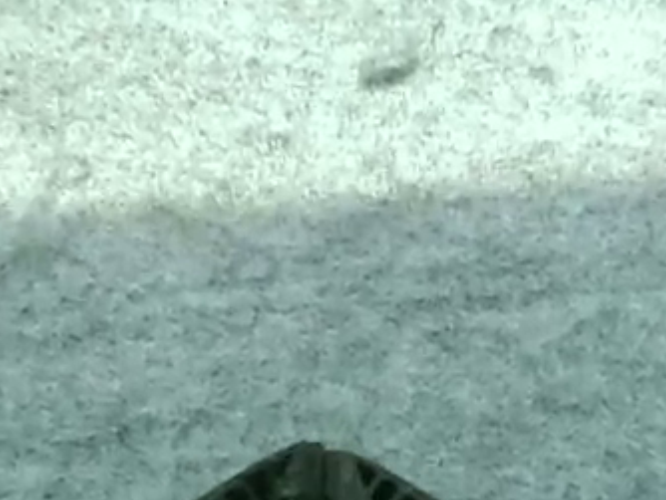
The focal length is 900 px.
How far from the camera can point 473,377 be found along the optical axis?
17.0 centimetres

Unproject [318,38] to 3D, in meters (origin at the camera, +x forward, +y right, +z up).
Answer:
(0.195, -0.003, 0.045)

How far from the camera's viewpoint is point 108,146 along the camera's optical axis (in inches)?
7.35

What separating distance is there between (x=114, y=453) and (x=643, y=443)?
98 mm

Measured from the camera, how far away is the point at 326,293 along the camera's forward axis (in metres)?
0.18

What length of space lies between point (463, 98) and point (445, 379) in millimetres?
60

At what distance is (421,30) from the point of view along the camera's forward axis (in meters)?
0.20

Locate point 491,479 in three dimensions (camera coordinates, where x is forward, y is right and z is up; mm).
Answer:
(163, 29, -43)

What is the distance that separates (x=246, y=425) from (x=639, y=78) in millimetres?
109

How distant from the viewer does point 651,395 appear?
0.17 m

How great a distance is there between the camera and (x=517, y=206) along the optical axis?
18.1 cm

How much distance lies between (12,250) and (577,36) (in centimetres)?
12.4

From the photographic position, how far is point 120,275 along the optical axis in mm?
177

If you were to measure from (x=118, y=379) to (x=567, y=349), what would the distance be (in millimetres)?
86

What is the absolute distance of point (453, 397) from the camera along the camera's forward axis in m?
0.17

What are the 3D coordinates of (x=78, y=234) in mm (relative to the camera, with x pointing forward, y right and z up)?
(180, -50, 3)

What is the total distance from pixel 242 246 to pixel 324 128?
3.0 centimetres

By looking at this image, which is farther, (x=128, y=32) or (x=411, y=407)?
(x=128, y=32)

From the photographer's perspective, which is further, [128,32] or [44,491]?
[128,32]

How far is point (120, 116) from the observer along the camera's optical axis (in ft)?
0.62
